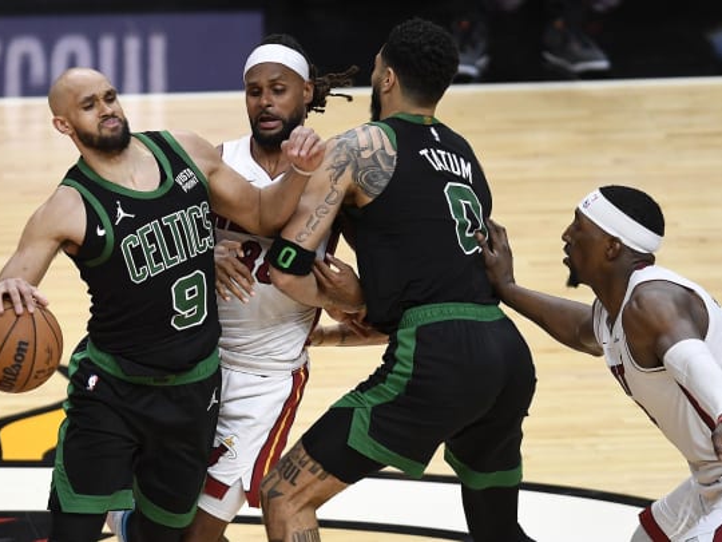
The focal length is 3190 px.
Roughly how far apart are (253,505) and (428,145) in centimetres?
145

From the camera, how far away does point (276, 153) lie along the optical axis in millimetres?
11256

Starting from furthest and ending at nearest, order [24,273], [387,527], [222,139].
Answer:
[222,139]
[387,527]
[24,273]

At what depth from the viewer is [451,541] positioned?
12730mm

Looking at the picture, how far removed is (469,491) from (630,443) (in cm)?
379

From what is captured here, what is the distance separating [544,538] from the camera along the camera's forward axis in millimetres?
12756

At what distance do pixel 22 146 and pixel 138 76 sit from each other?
374 cm

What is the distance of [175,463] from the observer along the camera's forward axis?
1068cm

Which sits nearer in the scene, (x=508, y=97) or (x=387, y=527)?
(x=387, y=527)

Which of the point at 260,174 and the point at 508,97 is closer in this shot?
the point at 260,174

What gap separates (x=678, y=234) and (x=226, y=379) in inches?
375

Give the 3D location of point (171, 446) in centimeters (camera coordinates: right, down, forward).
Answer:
(-63, 58, 1062)

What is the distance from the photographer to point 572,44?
92.2 ft

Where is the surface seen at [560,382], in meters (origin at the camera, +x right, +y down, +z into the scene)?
(1.01, 0.56, 16.12)

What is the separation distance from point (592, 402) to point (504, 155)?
321 inches

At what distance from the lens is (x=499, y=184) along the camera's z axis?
22.3 metres

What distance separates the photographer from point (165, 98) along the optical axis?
26.7 m

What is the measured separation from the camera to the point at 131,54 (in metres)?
28.2

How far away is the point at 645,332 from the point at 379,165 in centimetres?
118

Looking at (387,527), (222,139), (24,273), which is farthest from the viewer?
(222,139)

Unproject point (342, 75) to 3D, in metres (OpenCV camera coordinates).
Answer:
(-0.07, -0.73, 11.89)

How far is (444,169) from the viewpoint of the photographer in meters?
10.6

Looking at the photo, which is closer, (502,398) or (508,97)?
(502,398)
